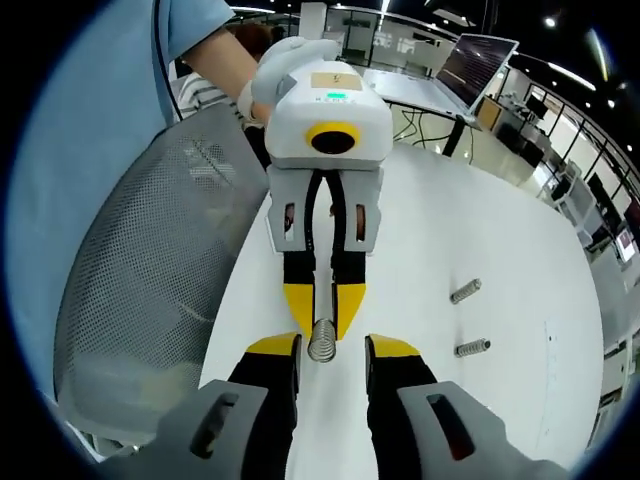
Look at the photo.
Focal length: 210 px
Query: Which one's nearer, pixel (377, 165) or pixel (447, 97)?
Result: pixel (377, 165)
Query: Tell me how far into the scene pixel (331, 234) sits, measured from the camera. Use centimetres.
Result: 30.2
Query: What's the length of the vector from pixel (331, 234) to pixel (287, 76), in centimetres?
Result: 23.0
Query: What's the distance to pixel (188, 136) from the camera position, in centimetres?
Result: 20.3
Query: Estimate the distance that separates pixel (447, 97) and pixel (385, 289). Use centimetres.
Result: 52.3
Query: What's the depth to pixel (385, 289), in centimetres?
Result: 26.0
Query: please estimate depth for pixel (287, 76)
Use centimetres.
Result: 8.7
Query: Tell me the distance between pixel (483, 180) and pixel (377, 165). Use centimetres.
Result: 51.9
